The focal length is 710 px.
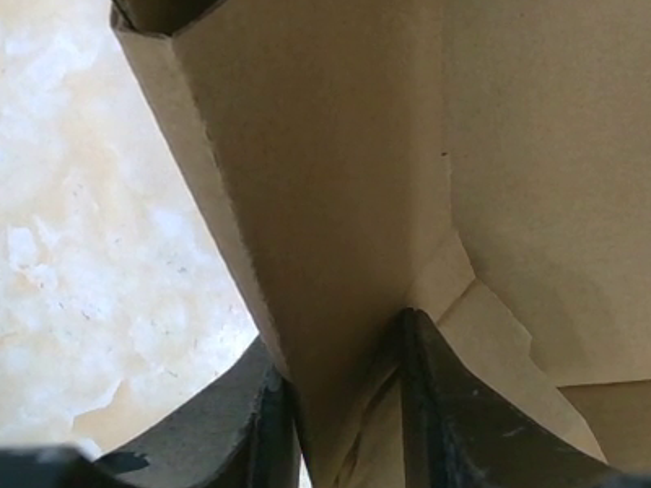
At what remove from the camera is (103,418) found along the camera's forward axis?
0.878 ft

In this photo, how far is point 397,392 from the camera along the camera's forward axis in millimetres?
146

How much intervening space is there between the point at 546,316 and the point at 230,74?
0.478ft

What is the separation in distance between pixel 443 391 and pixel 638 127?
0.327 feet

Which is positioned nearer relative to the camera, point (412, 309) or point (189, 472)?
point (189, 472)

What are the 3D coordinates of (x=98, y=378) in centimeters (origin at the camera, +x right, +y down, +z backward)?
(-8.5, 5.0, -26.8)

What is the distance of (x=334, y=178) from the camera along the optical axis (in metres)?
0.104

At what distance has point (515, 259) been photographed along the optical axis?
0.602 feet

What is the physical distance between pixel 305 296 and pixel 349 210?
0.016m

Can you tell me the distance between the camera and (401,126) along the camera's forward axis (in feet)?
0.407

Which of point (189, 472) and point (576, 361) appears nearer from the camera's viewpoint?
point (189, 472)

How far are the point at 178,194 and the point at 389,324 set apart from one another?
5.29 inches

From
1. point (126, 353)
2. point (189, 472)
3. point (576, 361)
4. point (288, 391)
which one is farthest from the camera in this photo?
point (126, 353)

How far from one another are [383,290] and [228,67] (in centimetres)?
6.8

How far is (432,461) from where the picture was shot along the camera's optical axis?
0.089 meters

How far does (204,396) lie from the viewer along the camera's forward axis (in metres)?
0.097

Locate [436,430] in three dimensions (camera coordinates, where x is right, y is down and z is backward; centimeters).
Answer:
(1.4, 2.3, -8.8)

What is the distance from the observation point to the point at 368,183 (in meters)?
0.116

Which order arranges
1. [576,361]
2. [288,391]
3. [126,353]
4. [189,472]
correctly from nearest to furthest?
[189,472] < [288,391] < [576,361] < [126,353]

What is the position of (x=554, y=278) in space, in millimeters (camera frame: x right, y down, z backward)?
(62, 9, -187)

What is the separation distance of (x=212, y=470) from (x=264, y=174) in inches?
1.38

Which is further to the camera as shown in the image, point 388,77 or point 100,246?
point 100,246

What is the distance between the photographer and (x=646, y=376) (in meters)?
0.208
